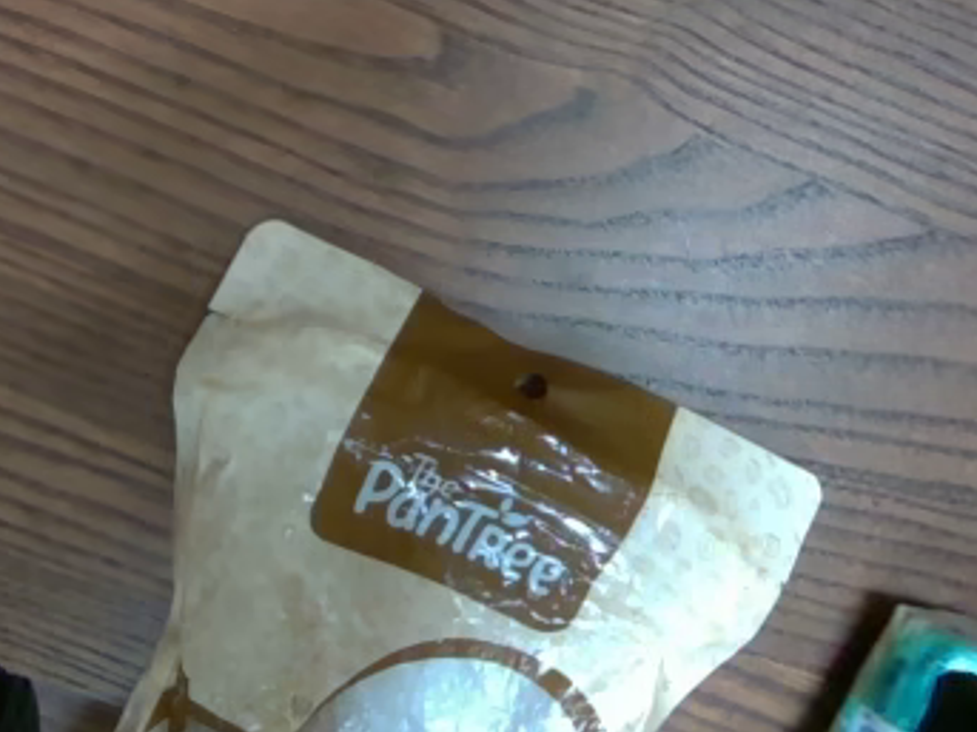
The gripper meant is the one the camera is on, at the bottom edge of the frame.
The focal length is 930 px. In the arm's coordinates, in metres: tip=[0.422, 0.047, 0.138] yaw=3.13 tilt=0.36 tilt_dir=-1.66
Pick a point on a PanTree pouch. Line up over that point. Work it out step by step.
PanTree pouch: at (485, 542)
Spot straight below the gripper: (450, 482)
Gap right in the image ≈ 0.008 m
Gap up in the image ≈ -0.015 m
Image right, in the arm's axes = (cos(yaw), sin(yaw)) = (cos(3.13), sin(3.13)) = (-1.000, 0.012)
Image up, in the arm's axes = (-sin(yaw), cos(yaw)) = (-0.012, -1.000)
Move = gap right · image right + gap up · image up = 0.008 · (-1.000, 0.012) + (-0.015) · (-0.012, -1.000) = (-0.008, 0.015) m
New position = tip + move = (0.422, 0.047) + (-0.008, 0.015) = (0.414, 0.062) m
Length of the move = √((-0.008)² + 0.015²) = 0.017 m
Lined up before moving (within 0.02 m)? 0.017 < 0.02, so yes
